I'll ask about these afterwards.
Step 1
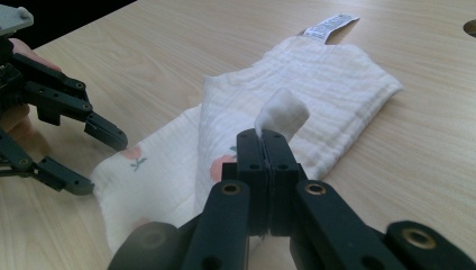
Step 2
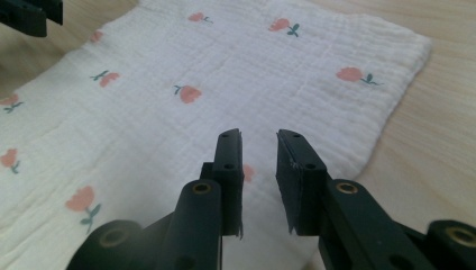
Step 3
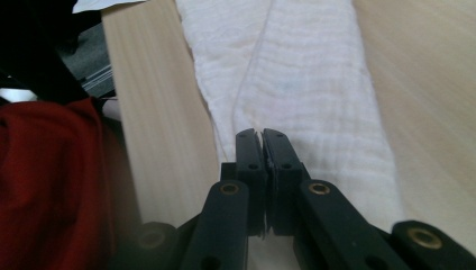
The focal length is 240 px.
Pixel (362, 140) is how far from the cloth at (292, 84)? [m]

0.047

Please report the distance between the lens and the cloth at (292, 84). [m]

0.136

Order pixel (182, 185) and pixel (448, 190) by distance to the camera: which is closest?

pixel (448, 190)

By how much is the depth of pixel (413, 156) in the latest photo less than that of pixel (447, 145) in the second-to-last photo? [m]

0.023

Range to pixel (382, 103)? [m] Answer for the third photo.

0.117

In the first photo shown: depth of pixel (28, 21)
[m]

0.162

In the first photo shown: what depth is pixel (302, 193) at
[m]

0.068

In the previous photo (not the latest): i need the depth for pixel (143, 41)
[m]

0.233

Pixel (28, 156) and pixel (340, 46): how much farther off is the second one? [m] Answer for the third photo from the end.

0.086

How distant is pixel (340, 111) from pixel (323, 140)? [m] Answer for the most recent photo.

0.015

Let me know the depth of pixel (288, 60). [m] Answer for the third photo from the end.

0.269

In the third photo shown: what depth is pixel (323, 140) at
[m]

0.097

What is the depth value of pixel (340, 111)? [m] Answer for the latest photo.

0.102

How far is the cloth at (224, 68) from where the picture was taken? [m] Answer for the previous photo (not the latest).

0.189

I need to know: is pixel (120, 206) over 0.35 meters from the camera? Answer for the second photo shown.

no

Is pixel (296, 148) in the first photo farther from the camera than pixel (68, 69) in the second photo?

no

